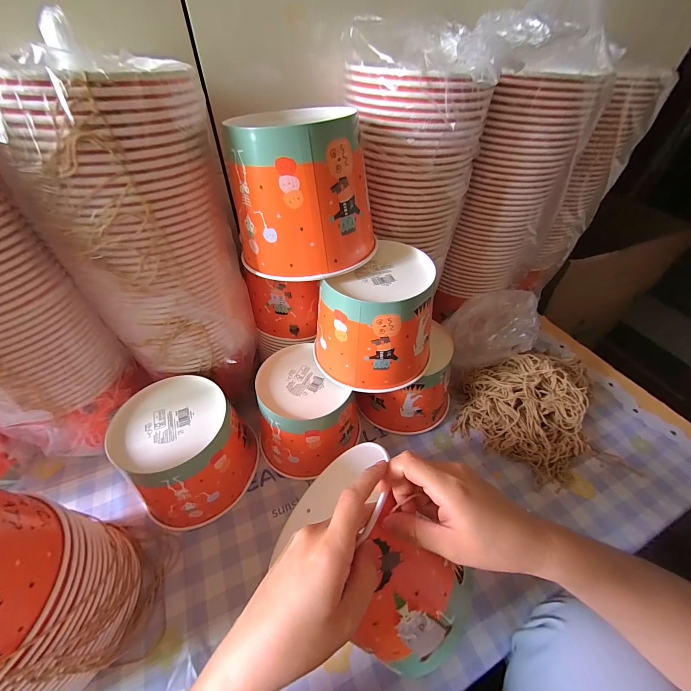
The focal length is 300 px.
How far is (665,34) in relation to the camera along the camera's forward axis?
61.2cm

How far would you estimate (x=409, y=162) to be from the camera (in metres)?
0.336

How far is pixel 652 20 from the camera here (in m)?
0.651

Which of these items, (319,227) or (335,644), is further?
(319,227)

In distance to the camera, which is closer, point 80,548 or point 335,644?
point 335,644

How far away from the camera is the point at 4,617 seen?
212mm

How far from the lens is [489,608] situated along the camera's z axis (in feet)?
1.157

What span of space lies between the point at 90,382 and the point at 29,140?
258 mm

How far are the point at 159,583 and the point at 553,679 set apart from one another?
1.362 feet

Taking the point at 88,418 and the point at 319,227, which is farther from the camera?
the point at 88,418

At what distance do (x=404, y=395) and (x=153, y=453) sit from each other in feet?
1.050

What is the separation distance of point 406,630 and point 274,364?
312 millimetres

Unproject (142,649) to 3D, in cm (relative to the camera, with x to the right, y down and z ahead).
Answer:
(-21.3, 32.0, 31.7)

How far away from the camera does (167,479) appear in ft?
1.070

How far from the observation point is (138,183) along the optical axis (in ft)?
0.837

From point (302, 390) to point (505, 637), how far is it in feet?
1.182

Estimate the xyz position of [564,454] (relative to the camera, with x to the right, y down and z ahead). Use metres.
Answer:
(0.338, 0.168, 0.465)

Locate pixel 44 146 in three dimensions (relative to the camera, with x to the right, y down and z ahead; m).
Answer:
(-0.214, -0.141, 0.214)

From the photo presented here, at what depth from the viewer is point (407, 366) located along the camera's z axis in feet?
1.217

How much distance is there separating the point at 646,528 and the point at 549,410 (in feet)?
0.618

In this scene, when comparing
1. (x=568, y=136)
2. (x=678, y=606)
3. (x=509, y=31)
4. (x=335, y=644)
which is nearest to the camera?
(x=335, y=644)

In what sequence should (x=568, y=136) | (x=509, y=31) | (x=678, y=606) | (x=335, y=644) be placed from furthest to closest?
(x=568, y=136), (x=509, y=31), (x=678, y=606), (x=335, y=644)

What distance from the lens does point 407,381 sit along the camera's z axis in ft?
1.288
